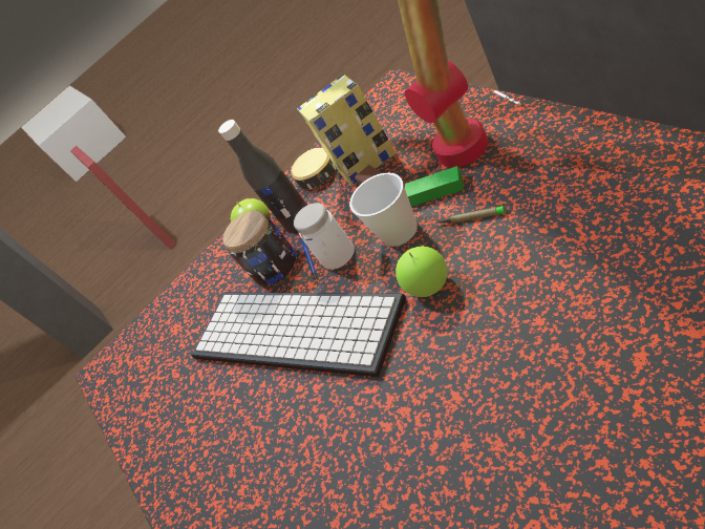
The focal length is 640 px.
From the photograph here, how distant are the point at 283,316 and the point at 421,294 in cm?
23.6

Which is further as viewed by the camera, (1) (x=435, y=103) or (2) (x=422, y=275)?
(1) (x=435, y=103)

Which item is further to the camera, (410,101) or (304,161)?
(304,161)

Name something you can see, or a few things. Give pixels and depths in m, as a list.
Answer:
- keyboard (303, 331): 0.950 m
- can (313, 169): 1.182 m
- jar (259, 248): 1.021 m
- box (346, 128): 1.085 m

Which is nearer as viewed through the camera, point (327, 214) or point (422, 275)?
point (422, 275)

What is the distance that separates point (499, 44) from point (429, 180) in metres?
0.585

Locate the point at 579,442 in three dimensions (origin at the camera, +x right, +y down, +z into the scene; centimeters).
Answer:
(23.9, 18.7, 67.8)

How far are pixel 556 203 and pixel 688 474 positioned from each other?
0.408 meters

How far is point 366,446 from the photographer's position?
0.794 m

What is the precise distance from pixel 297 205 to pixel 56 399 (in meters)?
1.704

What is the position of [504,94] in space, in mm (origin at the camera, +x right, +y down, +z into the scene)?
(261, -292, 1104)

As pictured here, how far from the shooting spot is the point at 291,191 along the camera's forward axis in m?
1.096

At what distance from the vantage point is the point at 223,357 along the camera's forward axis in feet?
3.283

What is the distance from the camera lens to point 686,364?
0.679 meters

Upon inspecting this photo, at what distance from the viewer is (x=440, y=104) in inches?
37.81

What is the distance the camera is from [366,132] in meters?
1.105

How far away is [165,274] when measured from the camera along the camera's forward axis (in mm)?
2532

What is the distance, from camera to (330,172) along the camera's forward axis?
1.192 m
